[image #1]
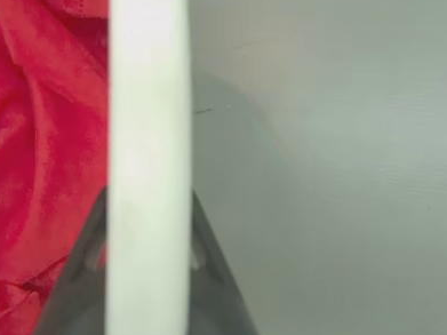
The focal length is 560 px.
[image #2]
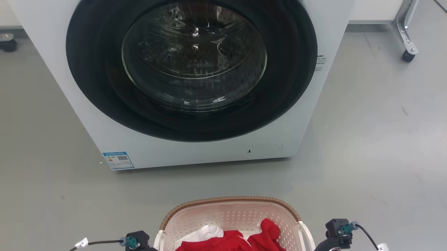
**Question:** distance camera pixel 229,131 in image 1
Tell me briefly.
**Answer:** Approximately 23.1 centimeters.

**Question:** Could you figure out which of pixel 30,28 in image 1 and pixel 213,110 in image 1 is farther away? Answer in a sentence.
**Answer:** I think pixel 213,110 in image 1.

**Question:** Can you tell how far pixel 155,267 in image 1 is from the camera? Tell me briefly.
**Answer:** Looks like 6.7 centimeters.

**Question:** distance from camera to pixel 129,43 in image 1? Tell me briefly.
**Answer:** Somewhere near 7.1 centimeters.

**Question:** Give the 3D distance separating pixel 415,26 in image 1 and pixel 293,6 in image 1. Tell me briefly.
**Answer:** Roughly 4.7 centimeters.

